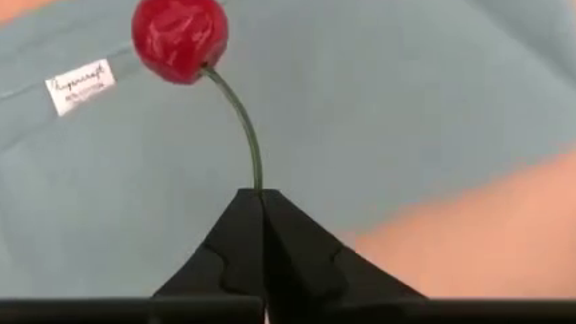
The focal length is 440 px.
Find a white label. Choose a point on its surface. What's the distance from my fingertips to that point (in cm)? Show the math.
Where the fingertips would meet: pixel (265, 206), depth ≈ 10.9 cm
White label: pixel (83, 82), depth ≈ 17.2 cm
Forward = object depth − fingertip depth = 17.2 − 10.9 = 6.3 cm
Right of the fingertips ≈ -6.6 cm
Down from the fingertips ≈ -3.8 cm
Straight-line distance = √(forward² + right² + down²) = √(6.3² + (-6.6)² + (-3.8)²) = 9.9 cm
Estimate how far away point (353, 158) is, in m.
0.160
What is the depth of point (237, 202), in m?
0.097
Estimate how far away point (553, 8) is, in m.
0.159
